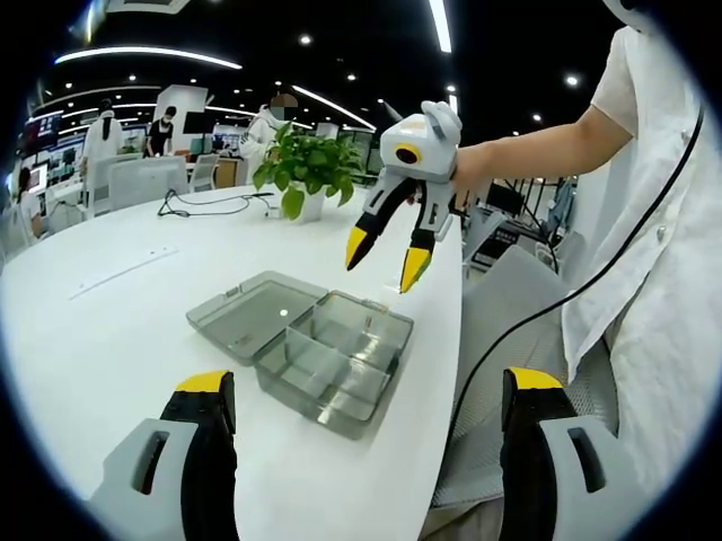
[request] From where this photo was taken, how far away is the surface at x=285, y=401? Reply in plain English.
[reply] The camera's distance to the surface at x=285, y=401 comes out to 0.19 m.
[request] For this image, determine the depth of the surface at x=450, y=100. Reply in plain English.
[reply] From the lens, the surface at x=450, y=100 is about 3.46 m away.
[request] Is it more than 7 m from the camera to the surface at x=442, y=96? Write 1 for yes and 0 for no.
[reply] 0
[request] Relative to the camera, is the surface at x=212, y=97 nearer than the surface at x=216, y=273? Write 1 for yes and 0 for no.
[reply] 0
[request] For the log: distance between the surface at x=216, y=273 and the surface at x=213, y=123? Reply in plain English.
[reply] A straight line from the surface at x=216, y=273 to the surface at x=213, y=123 would be 3.70 m long.
